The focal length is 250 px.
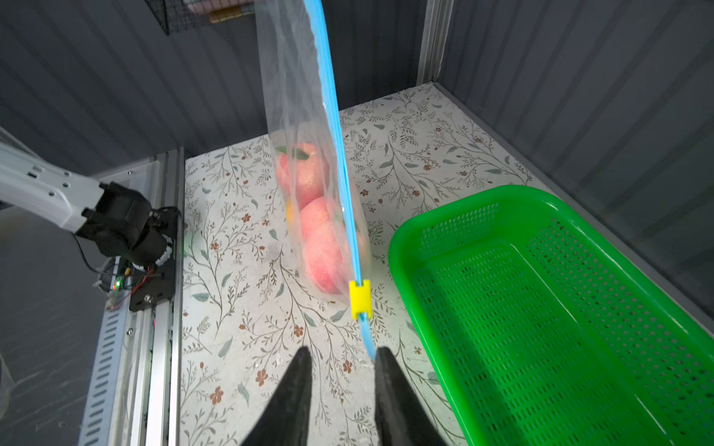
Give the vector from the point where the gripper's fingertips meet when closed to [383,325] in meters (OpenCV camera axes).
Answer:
(0.056, 0.100, 0.283)

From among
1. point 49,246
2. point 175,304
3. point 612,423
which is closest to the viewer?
point 612,423

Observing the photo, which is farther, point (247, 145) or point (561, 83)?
point (247, 145)

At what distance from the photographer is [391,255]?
1.142 feet

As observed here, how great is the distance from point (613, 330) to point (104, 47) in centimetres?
93.0

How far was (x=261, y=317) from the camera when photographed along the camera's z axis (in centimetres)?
40.7

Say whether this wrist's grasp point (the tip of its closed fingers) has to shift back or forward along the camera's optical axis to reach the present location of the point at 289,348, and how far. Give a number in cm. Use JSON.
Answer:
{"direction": "forward", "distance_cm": 28.0}

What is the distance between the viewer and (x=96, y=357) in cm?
39.4

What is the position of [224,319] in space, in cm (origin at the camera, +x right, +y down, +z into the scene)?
(-20.0, 15.4, 41.1)

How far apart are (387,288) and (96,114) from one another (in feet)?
2.318

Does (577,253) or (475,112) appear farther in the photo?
(475,112)

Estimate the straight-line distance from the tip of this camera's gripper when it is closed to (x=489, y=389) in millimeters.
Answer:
325

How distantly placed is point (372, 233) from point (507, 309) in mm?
237

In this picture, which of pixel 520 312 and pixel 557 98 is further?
pixel 557 98

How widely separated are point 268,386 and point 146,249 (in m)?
0.301

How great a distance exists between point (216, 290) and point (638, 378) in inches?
23.62

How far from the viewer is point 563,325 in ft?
1.146

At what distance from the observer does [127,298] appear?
440 mm

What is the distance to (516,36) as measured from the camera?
48.9cm

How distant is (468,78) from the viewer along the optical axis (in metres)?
0.628

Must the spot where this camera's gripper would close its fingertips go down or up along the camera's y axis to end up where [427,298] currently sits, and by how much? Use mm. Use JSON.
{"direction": "down", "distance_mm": 64}

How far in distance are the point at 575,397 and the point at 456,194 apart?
32.0 cm

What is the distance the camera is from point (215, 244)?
49.4 cm

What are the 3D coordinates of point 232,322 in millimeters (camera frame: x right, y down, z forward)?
(-184, 156, 406)

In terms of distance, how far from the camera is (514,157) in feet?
1.745

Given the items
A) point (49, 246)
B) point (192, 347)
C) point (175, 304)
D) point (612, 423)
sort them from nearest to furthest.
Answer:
1. point (612, 423)
2. point (192, 347)
3. point (175, 304)
4. point (49, 246)

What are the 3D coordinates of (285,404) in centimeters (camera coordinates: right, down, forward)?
(-1.7, 4.8, 7.0)
